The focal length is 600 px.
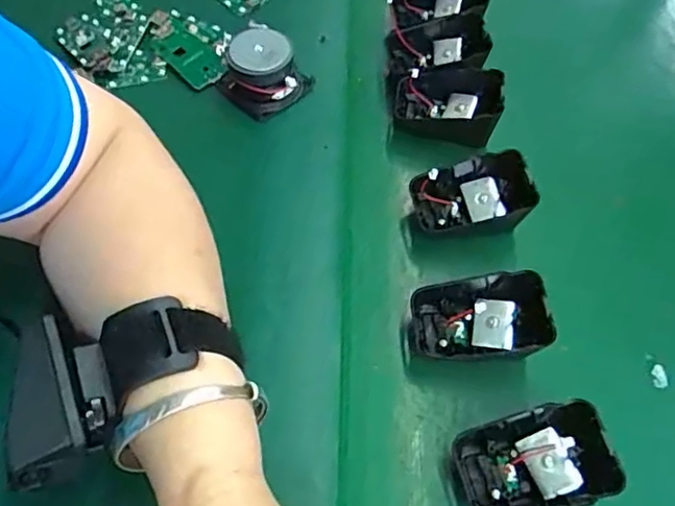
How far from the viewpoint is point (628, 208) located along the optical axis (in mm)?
1031

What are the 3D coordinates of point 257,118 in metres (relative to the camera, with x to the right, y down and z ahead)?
(-0.055, -0.092, 0.405)

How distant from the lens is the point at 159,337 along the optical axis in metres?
0.242

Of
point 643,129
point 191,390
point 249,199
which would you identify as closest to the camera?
point 191,390

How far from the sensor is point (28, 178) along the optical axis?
259 mm

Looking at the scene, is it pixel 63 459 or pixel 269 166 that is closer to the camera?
pixel 63 459

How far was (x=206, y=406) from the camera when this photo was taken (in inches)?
9.04

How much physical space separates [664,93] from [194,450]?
94.3 cm

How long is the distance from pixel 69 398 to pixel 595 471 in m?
0.232

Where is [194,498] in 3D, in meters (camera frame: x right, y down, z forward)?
(-0.050, 0.085, 0.207)

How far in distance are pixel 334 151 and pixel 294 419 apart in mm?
177

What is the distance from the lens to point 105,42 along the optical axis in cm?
42.8

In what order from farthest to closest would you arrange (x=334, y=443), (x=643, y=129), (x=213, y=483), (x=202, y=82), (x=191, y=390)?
(x=643, y=129)
(x=202, y=82)
(x=334, y=443)
(x=191, y=390)
(x=213, y=483)

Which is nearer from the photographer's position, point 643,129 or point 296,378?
point 296,378

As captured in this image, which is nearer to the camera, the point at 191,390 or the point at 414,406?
the point at 191,390

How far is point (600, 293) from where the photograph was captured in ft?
3.523

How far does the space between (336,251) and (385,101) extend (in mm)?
137

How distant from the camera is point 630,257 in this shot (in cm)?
105.0

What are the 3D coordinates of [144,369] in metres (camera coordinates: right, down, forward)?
(-0.077, 0.047, 0.237)

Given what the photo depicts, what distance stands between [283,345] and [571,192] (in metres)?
0.897

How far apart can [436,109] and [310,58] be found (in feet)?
0.327

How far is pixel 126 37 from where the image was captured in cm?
43.3

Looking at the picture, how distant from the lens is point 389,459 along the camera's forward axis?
0.992 feet
